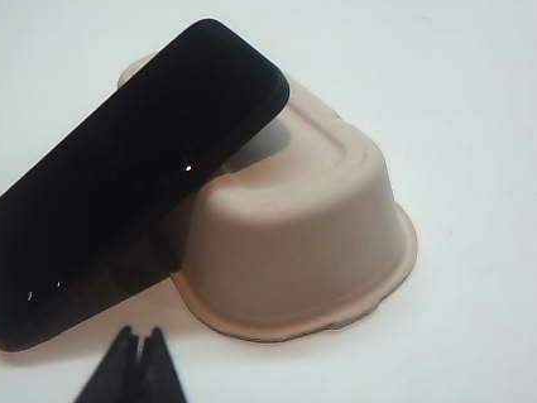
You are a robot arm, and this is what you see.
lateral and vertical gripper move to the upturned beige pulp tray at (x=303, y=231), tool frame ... Right by 1.9 in; down by 2.7 in
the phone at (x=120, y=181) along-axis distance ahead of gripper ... 5.4 in
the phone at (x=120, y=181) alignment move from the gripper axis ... Left by 1.1 in; down by 2.6 in
